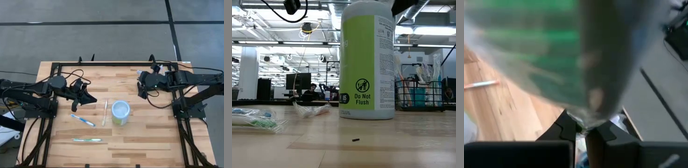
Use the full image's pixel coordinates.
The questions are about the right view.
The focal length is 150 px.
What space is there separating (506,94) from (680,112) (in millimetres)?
2136

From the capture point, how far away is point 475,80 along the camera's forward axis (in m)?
0.365

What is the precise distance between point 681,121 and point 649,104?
452 millimetres

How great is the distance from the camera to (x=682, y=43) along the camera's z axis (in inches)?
95.60

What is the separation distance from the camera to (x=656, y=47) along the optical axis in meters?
2.374

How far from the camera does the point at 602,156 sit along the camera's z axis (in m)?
0.061

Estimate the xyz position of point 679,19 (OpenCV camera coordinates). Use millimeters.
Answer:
(1633, -1022, 2509)

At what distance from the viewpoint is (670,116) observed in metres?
1.824

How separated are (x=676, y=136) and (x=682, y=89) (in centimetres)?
72.5

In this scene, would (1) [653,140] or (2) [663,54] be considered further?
(2) [663,54]

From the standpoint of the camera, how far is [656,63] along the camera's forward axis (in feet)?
7.177

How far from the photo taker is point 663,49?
242.0 centimetres

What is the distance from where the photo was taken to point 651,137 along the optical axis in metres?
1.579

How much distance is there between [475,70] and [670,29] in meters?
3.016

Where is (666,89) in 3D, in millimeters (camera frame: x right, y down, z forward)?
(1153, 69, 2015)

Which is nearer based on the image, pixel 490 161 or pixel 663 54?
pixel 490 161

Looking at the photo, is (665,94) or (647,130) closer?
(647,130)

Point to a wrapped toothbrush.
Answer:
(556, 60)
